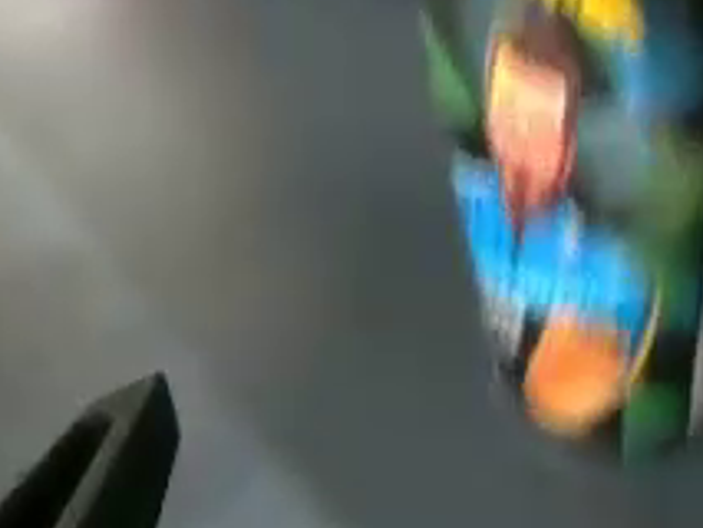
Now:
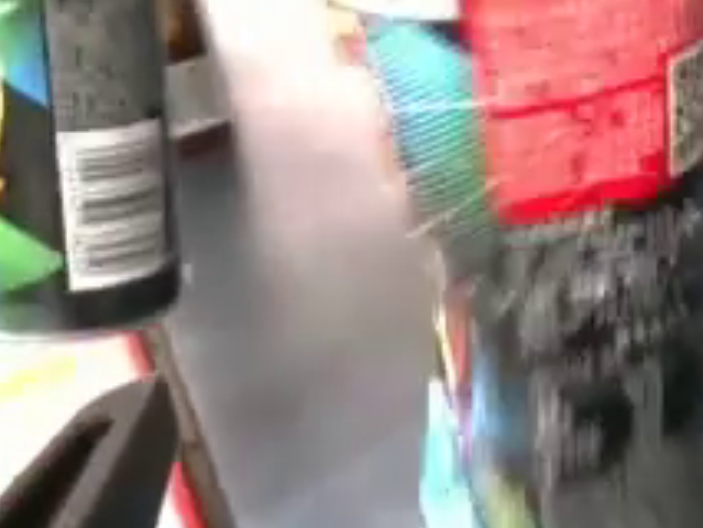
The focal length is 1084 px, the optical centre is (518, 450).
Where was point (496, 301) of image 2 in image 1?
moved
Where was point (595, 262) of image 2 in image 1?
moved
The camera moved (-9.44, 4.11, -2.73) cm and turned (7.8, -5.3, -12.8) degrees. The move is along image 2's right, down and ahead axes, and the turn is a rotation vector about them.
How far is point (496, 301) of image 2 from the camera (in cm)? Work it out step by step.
Same point in image 1: it moved, so can't triangulate
Depth by eye: about 16.7 cm
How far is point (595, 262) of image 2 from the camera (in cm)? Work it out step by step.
Same point in image 1: it moved, so can't triangulate
Depth by eye: about 16.1 cm
